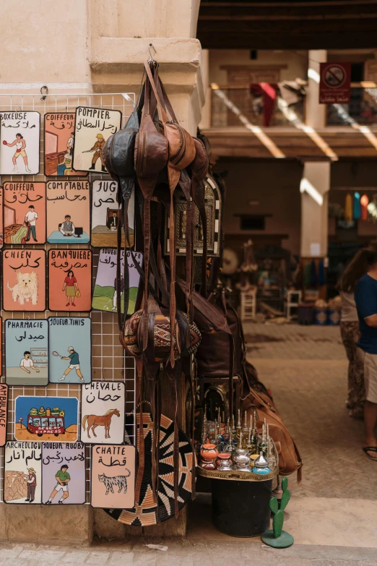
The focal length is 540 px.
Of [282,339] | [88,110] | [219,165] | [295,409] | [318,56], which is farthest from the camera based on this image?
[219,165]

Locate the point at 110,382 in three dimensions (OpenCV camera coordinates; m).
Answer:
(-0.46, 0.58, 3.19)

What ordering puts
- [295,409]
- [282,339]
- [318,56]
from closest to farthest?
[295,409]
[282,339]
[318,56]

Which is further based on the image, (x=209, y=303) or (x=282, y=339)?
(x=282, y=339)

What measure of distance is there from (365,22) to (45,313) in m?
5.19

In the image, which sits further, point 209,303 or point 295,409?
point 295,409

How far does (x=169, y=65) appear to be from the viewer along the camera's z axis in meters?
3.02

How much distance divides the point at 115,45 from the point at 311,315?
38.3 ft

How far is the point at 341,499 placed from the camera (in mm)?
3918

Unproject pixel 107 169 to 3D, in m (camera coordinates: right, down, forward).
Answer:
(-0.41, -0.58, 2.75)

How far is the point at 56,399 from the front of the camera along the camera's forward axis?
3199 mm

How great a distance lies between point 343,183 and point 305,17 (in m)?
12.1

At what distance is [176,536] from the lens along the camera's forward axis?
10.8 ft

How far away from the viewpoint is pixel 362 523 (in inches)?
138

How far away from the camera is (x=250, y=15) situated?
6055mm

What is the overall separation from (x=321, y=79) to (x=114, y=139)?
305 inches

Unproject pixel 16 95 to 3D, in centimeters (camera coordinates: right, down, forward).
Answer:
(-99, -108, 311)

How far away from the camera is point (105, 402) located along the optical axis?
319 centimetres

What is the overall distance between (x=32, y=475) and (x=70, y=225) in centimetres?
150

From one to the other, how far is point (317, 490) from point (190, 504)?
3.41ft

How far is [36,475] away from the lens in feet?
10.5

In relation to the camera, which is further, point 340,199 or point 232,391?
point 340,199

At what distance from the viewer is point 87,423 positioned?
10.4 ft
